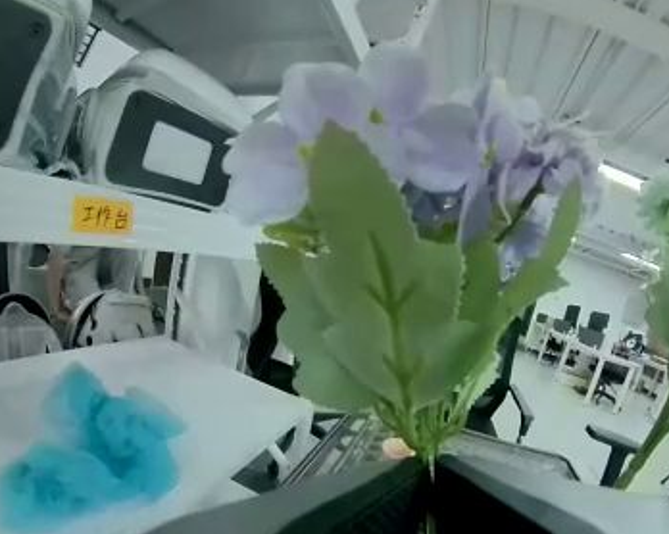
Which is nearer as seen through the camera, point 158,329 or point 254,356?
point 158,329

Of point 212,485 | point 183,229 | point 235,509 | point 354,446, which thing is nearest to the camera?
point 235,509

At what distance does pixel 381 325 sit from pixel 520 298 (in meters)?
0.050

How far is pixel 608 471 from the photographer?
47.7 cm

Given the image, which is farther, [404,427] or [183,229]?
[183,229]

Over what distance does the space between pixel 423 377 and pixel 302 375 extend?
4.6 centimetres

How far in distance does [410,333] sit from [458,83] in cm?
307.5

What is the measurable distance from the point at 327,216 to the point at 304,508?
85mm

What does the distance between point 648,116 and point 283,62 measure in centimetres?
271.3

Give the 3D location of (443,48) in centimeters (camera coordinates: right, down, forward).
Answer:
(75.1, -182.4, 205.0)

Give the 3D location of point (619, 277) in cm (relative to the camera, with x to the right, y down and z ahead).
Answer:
(416.7, -2.3, 301.2)

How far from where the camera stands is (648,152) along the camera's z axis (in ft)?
5.531

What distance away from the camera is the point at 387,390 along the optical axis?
0.301 feet

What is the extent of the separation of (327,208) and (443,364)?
64 mm

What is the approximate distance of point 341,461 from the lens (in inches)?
19.56

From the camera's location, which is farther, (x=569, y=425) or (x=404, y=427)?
(x=569, y=425)

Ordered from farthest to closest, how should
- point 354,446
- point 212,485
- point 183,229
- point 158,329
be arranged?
1. point 158,329
2. point 354,446
3. point 212,485
4. point 183,229

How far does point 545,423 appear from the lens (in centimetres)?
196.0

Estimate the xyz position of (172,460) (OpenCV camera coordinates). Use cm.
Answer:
(-29.2, 30.2, 41.9)

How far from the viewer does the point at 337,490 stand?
7.0cm

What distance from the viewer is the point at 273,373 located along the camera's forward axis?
3.909 ft

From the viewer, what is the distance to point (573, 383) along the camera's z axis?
2.911 meters

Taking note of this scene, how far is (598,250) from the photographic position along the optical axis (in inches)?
126.56
